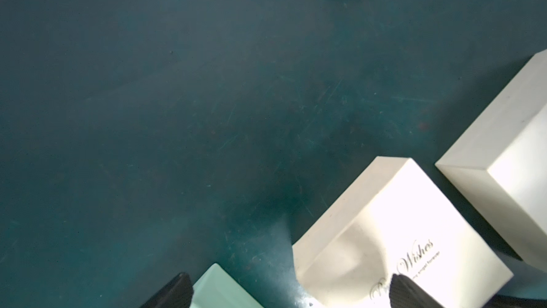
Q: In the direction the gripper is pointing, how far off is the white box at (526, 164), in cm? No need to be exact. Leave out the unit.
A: 3
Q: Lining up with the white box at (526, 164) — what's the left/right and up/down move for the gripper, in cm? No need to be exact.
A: 11 right, 5 up
